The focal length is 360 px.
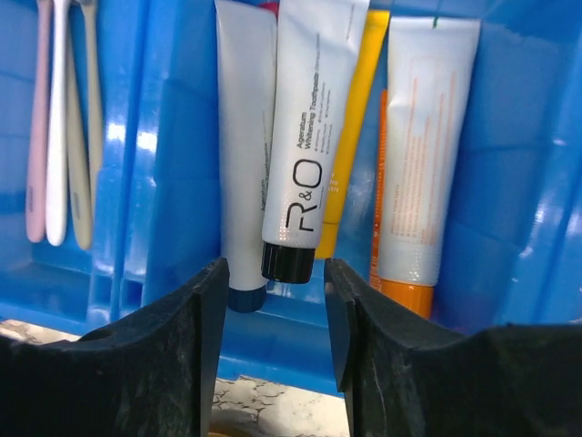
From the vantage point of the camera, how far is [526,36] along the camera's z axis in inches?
5.71

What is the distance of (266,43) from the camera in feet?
0.59

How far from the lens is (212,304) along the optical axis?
11.5 cm

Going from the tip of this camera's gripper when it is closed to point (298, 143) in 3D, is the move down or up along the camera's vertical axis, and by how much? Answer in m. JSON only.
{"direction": "up", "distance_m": 0.056}

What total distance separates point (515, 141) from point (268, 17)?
128 millimetres

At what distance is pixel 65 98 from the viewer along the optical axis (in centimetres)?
23.4

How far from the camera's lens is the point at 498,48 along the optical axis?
17.1 cm

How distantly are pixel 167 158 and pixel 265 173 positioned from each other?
66mm

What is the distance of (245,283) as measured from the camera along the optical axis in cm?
21.5

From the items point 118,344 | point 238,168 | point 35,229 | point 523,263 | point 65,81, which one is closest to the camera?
point 118,344

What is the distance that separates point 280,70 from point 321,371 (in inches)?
6.53

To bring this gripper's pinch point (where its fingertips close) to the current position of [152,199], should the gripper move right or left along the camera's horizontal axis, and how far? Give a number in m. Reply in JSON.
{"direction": "left", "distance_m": 0.046}

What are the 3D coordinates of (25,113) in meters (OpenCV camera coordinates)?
(-0.180, -0.072, 0.238)

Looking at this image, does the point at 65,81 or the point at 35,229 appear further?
the point at 35,229

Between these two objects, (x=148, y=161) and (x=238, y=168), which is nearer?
(x=148, y=161)

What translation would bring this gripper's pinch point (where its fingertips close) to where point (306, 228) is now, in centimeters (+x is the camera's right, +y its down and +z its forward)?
(1.3, -1.4, 3.0)

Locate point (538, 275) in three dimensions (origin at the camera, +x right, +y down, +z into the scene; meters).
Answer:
(0.083, 0.019, 0.120)

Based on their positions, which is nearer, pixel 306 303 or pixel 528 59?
pixel 528 59

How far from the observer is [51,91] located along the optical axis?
0.24 meters

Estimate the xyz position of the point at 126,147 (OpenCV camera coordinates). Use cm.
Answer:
(-6.1, -2.7, 13.0)

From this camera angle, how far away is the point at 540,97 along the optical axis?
0.416ft

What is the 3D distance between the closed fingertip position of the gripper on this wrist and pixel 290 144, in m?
0.06

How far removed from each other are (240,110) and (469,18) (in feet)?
0.45

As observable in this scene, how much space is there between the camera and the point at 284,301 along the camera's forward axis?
0.809ft

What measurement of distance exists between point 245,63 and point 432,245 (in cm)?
12.6

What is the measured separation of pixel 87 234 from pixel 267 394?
0.17 m

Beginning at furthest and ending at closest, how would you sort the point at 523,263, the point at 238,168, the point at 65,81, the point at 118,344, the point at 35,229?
1. the point at 35,229
2. the point at 65,81
3. the point at 238,168
4. the point at 523,263
5. the point at 118,344
